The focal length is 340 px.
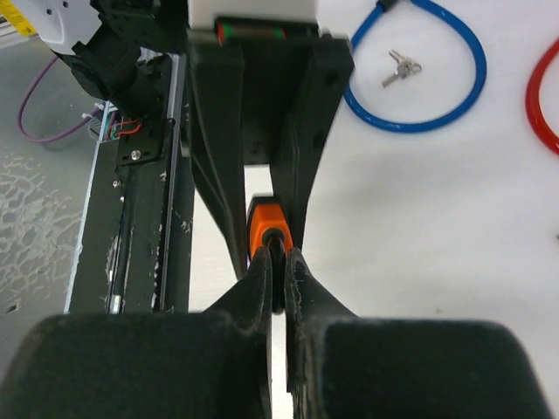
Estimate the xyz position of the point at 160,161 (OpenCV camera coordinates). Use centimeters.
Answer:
(-17.3, -7.3, 48.1)

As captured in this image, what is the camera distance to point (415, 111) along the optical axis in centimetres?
41.3

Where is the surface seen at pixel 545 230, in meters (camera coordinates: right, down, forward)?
(0.256, 0.017, 0.329)

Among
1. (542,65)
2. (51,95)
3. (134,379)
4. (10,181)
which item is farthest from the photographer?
(51,95)

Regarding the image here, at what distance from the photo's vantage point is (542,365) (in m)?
0.291

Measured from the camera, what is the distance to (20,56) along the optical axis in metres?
0.676

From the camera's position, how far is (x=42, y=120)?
0.583 meters

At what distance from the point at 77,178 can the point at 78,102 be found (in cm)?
15.7

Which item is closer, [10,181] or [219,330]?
[219,330]

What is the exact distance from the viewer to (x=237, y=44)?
0.144m

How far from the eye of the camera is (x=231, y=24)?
0.150 m

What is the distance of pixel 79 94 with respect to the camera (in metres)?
0.583

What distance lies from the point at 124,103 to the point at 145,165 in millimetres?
91

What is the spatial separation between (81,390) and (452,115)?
0.436 metres

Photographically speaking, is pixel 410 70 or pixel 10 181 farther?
pixel 10 181

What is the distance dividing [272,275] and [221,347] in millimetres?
72

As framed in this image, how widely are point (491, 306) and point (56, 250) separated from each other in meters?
0.530

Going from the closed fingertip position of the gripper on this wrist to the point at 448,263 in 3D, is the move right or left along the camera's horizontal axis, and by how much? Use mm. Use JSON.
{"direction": "right", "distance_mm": 167}

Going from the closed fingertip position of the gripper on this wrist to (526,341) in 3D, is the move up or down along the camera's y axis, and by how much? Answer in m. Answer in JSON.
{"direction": "down", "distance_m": 0.095}

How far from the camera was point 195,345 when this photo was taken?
3.3 cm

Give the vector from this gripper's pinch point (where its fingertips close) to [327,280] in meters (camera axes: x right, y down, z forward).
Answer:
(0.049, 0.053, 0.214)

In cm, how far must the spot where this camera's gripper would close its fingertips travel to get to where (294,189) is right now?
4.7

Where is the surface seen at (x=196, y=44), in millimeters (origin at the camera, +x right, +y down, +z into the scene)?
(-35, -70, 140)

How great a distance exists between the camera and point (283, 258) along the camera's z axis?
13.1 centimetres

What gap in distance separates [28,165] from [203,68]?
0.558 m

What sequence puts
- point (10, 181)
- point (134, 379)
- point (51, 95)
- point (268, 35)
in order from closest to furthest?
point (134, 379) < point (268, 35) < point (10, 181) < point (51, 95)

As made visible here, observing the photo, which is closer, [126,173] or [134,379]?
[134,379]
